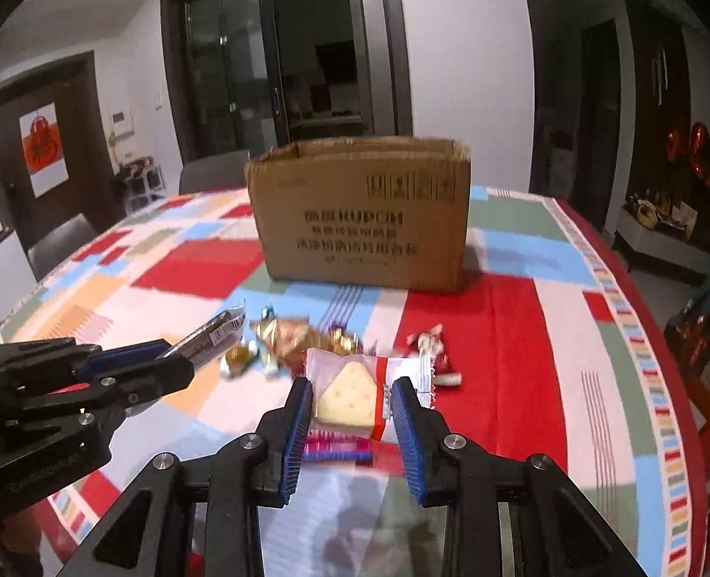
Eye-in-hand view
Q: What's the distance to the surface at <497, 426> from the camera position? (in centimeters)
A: Approx. 19.0 centimeters
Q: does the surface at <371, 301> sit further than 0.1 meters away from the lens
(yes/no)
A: Yes
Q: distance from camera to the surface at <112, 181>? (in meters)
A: Approx. 1.646 meters
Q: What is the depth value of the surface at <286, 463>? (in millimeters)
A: Approx. 71 millimeters
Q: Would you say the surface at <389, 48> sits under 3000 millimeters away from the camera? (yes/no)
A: Yes
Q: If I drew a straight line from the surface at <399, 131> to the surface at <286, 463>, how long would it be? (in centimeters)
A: Approx. 151.9 centimeters
